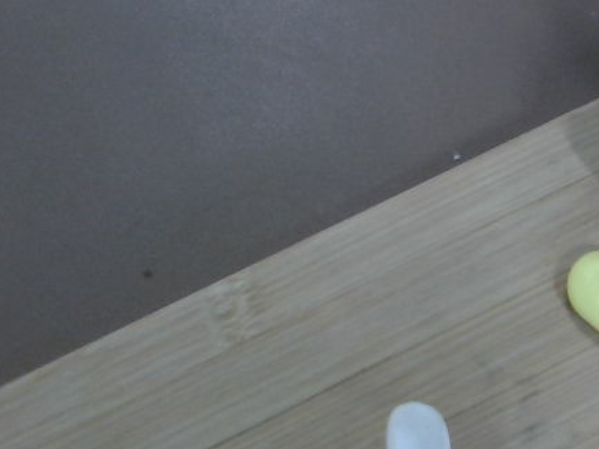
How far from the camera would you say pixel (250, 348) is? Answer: Approx. 184mm.
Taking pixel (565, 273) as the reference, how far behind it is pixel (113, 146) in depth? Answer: Approx. 29mm.
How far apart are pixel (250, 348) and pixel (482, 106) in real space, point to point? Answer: Approx. 108mm.
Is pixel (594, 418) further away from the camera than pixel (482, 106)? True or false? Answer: False.
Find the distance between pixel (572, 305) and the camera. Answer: Approx. 177mm.
